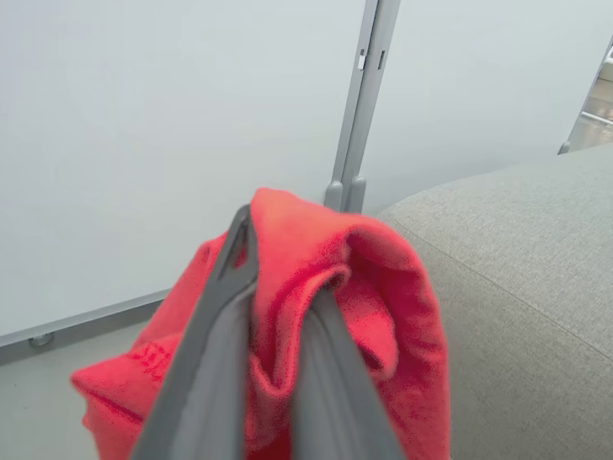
the spot at pixel (570, 246) depth = 0.506 m
range to the spot at pixel (176, 34) = 0.514 m
depth of the spot at pixel (272, 339) = 0.076 m
greater camera distance (the spot at pixel (495, 235), the spot at pixel (224, 125)) = The spot at pixel (224, 125)
greater camera distance (the spot at pixel (293, 388), the spot at pixel (137, 285)) = The spot at pixel (137, 285)
